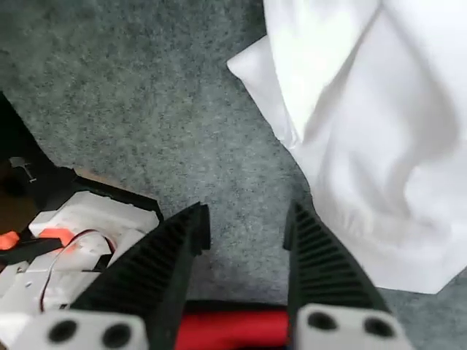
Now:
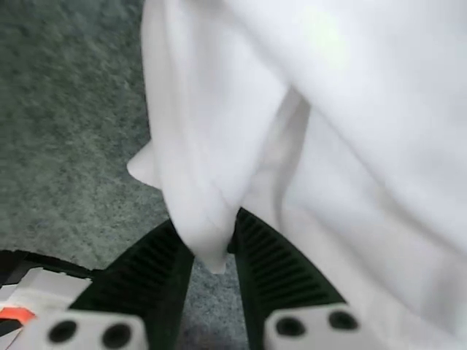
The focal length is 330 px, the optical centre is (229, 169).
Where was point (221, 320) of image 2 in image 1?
[243, 253]
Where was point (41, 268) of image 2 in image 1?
[87, 191]
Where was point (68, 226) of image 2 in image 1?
[129, 145]
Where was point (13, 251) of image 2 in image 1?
[70, 168]
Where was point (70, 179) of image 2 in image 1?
[146, 97]
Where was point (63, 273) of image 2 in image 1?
[108, 197]
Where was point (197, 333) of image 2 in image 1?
[218, 268]
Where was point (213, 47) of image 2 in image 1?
out of view
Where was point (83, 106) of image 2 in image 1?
[179, 26]
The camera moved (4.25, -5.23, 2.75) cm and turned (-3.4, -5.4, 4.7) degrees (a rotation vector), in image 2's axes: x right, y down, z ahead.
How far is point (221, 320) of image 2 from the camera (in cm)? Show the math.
Same point in image 1: (243, 253)
Lens distortion: small
Corrected for the turn = (243, 253) rotated by (3.4, 5.4, -4.7) degrees = (280, 230)
Parallax in y = 230 − 320 = -90 px
Pixels from centre = 230 − 169 = 61 px
Depth = (focal length × move down − pixels from centre × move ahead) ÷ parallax = (330 × (-5.23) − 61 × 2.75) ÷ (-90) = (-1725.9 − 167.75) ÷ (-90) = -1893.65 ÷ (-90) = 21.0 cm
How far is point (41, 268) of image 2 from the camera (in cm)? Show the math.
Same point in image 1: (87, 191)
Lens distortion: small
Corrected for the turn = (87, 191) rotated by (3.4, 5.4, -4.7) degrees = (124, 181)
Parallax in y = 181 − 268 = -87 px
Pixels from centre = 181 − 169 = 12 px
Depth = (focal length × move down − pixels from centre × move ahead) ÷ parallax = (330 × (-5.23) − 12 × 2.75) ÷ (-87) = (-1725.9 − 33) ÷ (-87) = -1758.9 ÷ (-87) = 20.2 cm
